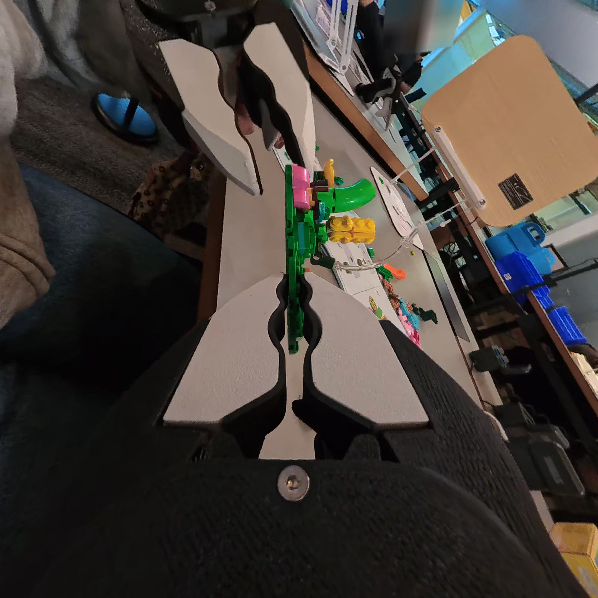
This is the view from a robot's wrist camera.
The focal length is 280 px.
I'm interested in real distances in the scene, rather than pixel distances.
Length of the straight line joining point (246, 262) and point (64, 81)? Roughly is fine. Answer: Around 22 centimeters, point to point.
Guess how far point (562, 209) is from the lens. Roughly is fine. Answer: I'd estimate 347 centimeters.
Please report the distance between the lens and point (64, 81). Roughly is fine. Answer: 23 centimeters or so.
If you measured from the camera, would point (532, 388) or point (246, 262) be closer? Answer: Point (246, 262) sits closer.
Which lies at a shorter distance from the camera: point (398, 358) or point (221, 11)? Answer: Point (398, 358), I think.
